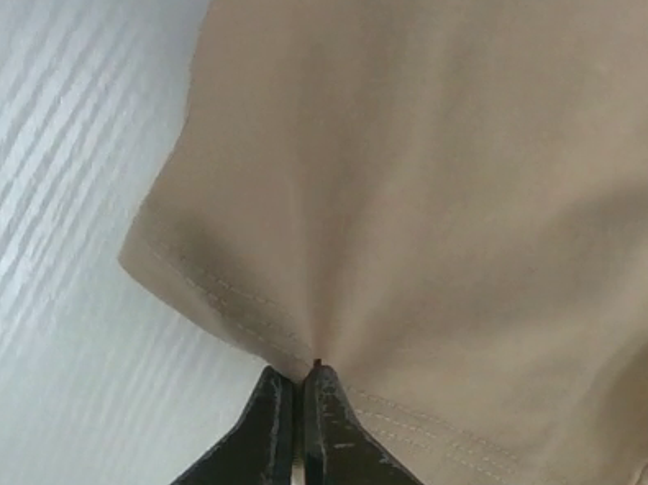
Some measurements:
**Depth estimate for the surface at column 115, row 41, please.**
roughly 16.1cm

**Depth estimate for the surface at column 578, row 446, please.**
roughly 19.5cm

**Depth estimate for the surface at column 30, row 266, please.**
roughly 16.7cm

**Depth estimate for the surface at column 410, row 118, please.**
roughly 16.8cm

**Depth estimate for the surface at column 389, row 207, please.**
roughly 17.1cm

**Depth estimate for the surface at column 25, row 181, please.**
roughly 16.3cm

